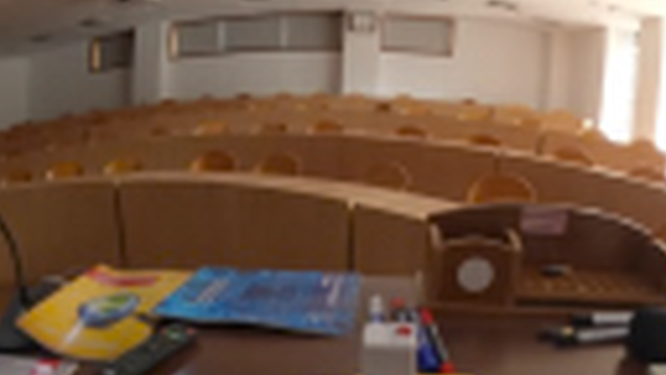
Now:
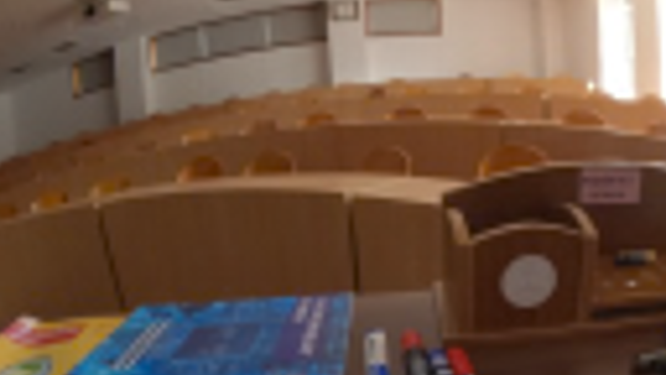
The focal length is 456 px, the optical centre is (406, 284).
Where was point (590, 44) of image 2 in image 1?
[594, 82]
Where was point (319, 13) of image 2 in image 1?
[337, 21]
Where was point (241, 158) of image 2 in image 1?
[252, 156]
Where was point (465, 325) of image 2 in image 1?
[432, 297]
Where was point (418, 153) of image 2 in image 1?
[416, 172]
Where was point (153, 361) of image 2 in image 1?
[225, 301]
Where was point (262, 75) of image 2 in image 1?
[276, 75]
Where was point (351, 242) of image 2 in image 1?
[348, 244]
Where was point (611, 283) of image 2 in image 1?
[532, 284]
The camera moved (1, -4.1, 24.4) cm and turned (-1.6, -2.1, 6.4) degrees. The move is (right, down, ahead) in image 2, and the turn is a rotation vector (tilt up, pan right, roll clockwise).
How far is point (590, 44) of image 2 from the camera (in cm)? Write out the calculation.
Match in image 1: (594, 82)
Lens distortion: too large to triangulate
Depth by eye ~ 566.6 cm
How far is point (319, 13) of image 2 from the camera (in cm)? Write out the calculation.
Match in image 1: (337, 21)
Lens distortion: too large to triangulate
Depth by eye ~ 619.1 cm
